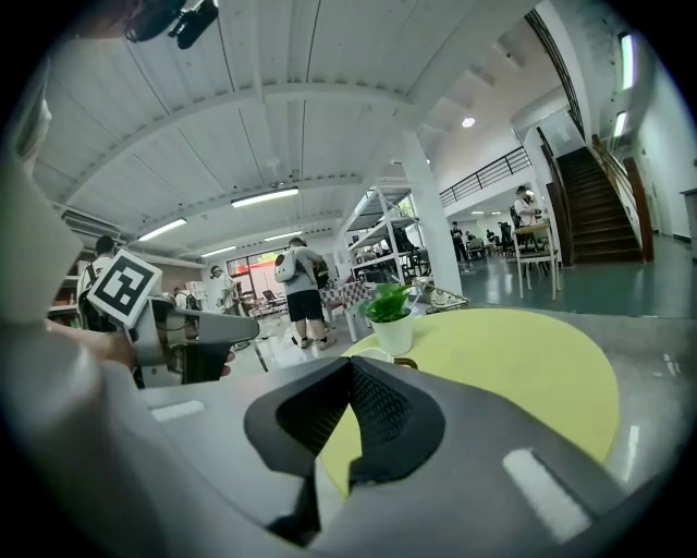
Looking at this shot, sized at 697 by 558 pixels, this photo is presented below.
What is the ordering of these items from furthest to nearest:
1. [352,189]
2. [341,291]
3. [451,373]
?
1. [352,189]
2. [341,291]
3. [451,373]

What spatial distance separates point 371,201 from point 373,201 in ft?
0.069

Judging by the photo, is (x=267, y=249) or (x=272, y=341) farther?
(x=267, y=249)

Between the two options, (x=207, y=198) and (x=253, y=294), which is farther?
(x=253, y=294)

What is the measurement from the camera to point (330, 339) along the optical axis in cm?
214.2

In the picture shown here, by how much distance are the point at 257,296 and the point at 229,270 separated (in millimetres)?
1201

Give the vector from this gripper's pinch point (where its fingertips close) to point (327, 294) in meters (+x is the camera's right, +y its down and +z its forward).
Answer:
(-0.307, 0.194, 2.052)

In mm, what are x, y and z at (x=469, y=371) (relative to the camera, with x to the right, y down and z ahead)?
(224, 179, 244)

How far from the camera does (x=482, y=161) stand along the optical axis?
3.945 meters

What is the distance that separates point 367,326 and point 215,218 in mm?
4005

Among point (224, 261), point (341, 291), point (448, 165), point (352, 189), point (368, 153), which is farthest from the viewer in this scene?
point (448, 165)

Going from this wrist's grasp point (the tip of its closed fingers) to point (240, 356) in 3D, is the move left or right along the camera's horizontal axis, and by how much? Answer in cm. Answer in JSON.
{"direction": "left", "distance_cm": 187.9}

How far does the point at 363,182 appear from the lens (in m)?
3.053

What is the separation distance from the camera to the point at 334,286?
226.2 centimetres

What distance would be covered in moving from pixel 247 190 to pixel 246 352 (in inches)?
116.02

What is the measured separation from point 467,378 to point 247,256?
5.401m

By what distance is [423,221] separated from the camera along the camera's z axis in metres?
1.838

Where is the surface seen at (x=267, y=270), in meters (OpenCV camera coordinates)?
(-2.460, -0.159, 4.534)

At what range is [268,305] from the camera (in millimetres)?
4536

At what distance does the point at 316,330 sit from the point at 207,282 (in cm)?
501.4

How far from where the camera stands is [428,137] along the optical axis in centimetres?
473.4

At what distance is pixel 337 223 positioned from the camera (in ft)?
16.359

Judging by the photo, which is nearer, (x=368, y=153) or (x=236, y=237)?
(x=368, y=153)

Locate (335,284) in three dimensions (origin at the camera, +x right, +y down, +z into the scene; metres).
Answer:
(-0.210, 0.123, 2.293)

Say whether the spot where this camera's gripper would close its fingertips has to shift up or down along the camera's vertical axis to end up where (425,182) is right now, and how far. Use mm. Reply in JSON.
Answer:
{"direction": "up", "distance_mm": 1167}

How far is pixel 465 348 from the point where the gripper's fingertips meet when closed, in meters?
0.355

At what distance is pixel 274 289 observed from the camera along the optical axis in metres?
4.604
